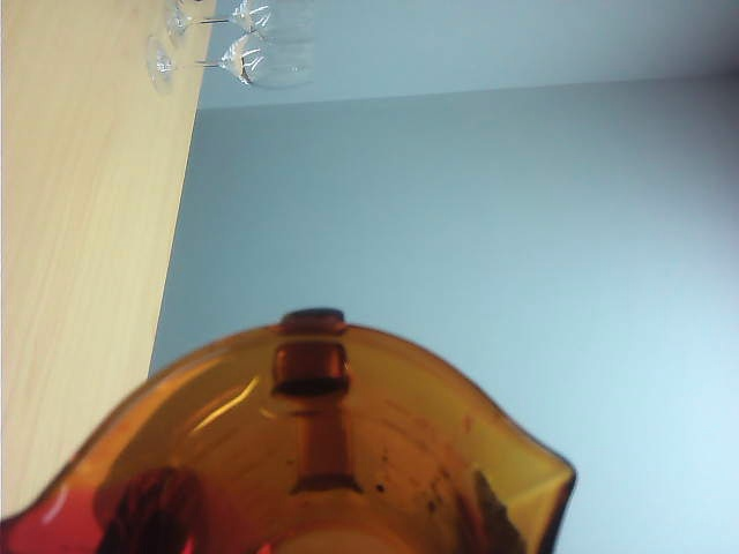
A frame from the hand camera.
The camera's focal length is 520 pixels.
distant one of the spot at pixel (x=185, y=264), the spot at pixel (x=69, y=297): the spot at pixel (x=185, y=264)
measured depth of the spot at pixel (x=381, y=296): 180 cm
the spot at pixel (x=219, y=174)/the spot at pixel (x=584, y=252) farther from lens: the spot at pixel (x=219, y=174)
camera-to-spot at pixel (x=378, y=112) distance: 222 cm
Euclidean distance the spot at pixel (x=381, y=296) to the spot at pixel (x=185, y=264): 74 cm
